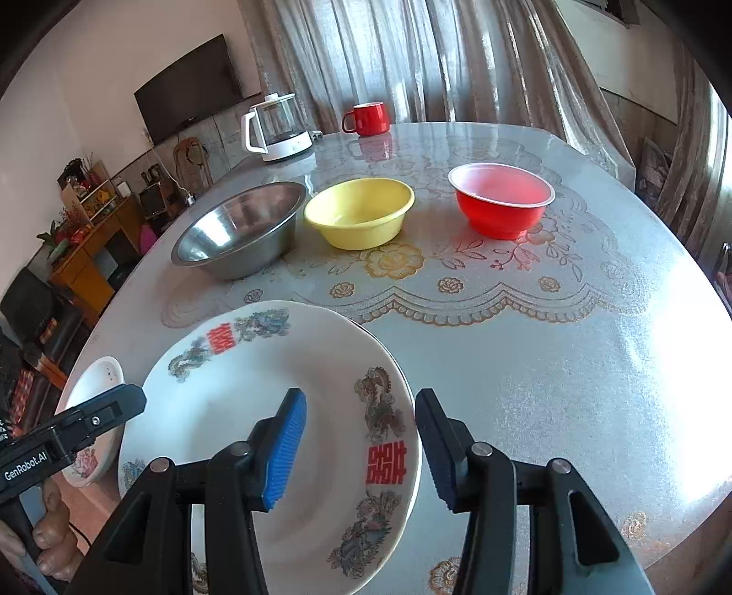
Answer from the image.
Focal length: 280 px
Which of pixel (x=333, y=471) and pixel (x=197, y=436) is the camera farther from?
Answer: pixel (x=197, y=436)
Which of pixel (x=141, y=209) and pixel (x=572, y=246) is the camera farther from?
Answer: pixel (x=141, y=209)
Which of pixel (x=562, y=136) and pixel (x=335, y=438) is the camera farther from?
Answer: pixel (x=562, y=136)
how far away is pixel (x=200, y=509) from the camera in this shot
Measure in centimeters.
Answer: 12.5
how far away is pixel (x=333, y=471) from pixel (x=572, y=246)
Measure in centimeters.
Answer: 30.9
